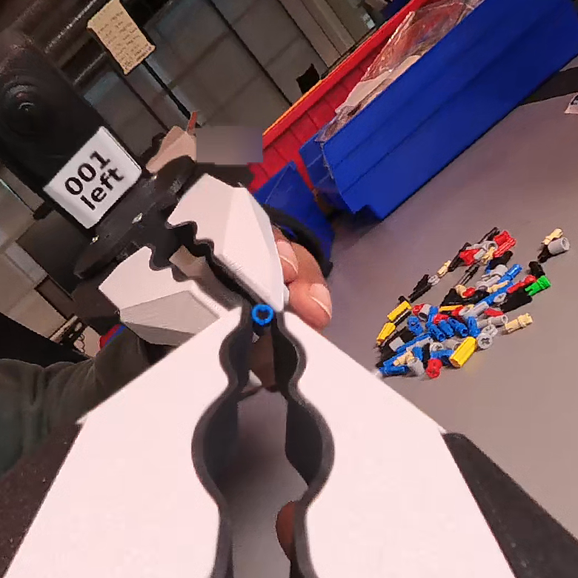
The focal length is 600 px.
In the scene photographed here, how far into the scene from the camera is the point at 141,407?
0.096 metres

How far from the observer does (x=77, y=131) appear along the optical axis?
0.267 meters

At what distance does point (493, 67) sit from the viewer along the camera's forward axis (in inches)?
25.02

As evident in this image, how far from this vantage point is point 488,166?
0.554 meters

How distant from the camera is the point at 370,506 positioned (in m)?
0.078

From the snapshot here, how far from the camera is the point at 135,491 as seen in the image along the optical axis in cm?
7.9

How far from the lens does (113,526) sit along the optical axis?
73 millimetres

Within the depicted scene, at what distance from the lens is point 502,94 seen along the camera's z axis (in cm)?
64.5
